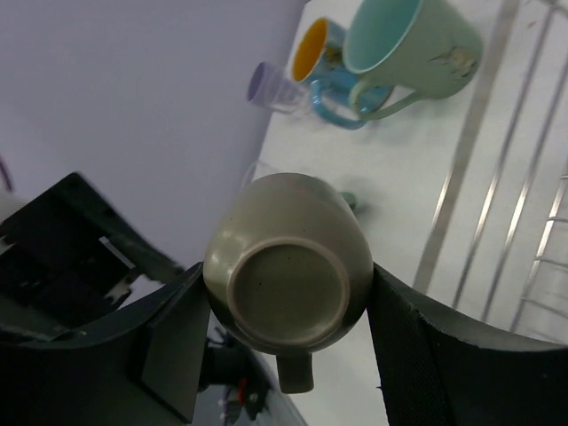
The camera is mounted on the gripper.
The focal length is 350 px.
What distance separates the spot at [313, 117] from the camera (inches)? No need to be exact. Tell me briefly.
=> In camera coordinates, the spot at [313, 117] has a depth of 25 in.
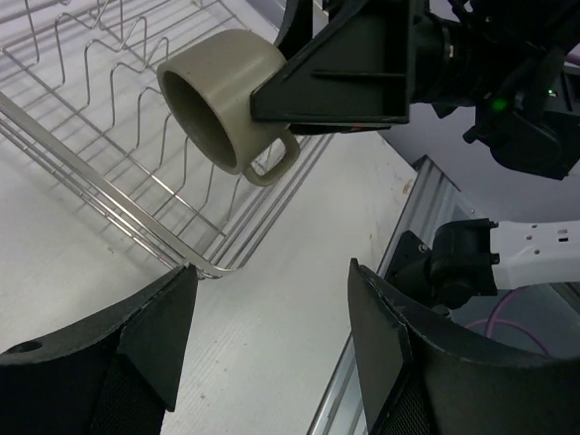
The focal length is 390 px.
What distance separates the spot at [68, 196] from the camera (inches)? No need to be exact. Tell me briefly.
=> In camera coordinates, the spot at [68, 196] has a depth of 14 in.
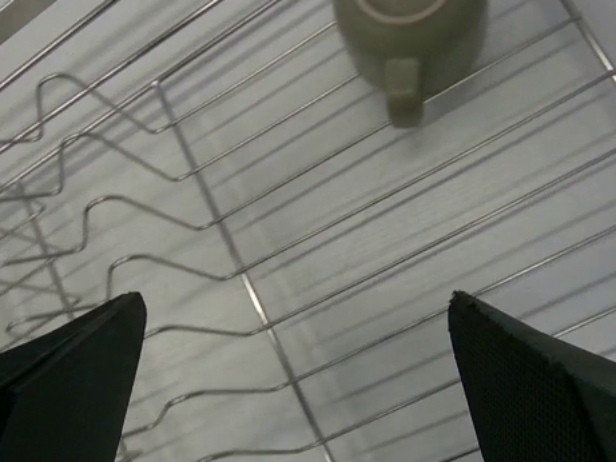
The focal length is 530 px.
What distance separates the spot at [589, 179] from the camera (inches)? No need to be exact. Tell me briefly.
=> In camera coordinates, the spot at [589, 179] has a depth of 10 in.
